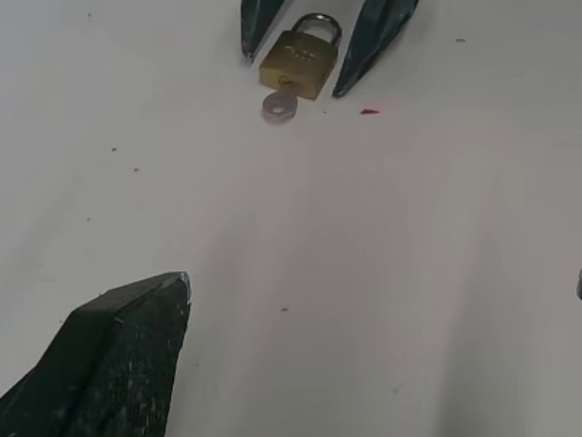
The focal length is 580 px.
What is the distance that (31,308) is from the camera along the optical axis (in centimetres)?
16.8

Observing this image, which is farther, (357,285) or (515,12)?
(515,12)

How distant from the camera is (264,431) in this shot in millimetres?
146

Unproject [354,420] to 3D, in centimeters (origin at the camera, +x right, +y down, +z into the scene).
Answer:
(1.7, 5.3, 14.7)

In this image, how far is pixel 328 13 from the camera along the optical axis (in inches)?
9.08

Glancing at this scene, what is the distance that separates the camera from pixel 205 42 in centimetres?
22.5

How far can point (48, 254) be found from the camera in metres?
0.177

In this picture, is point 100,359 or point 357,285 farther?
point 357,285

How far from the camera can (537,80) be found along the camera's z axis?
21.0cm

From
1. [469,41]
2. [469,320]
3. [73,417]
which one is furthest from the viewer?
[469,41]

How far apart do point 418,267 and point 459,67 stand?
8.8 centimetres

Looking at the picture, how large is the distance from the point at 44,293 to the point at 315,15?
0.143 meters

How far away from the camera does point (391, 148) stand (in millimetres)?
195

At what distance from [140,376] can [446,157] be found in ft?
0.463

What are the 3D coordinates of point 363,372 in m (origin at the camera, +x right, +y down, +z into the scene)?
(0.020, 0.042, 0.154)

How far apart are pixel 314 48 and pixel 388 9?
0.102ft

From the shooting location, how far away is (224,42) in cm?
22.5

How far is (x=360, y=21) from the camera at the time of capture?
200 millimetres

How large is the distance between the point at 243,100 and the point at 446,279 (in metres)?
0.097

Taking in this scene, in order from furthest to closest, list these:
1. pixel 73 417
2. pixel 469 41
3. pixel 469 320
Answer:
pixel 469 41 > pixel 469 320 > pixel 73 417

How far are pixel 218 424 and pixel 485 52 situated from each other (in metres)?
0.166

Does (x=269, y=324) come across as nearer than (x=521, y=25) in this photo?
Yes

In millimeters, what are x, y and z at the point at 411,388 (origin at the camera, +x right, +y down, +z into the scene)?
(33, 46, 151)
